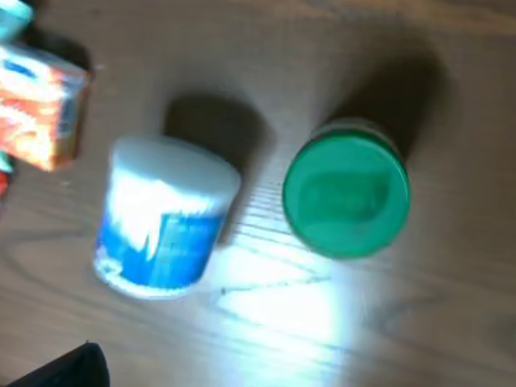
- If the image were spun half a turn in its own plane, would the orange printed packet at (37,82) lie to the left or right of the green Knorr lid?
- Right
- If the image were displayed upside down on a monitor, which of the orange printed packet at (37,82) or the green Knorr lid would a viewer see further down the screen?
- The orange printed packet
- From the camera's view, is the claim 'the orange printed packet at (37,82) is not right of the green Knorr lid' mistaken?
- No
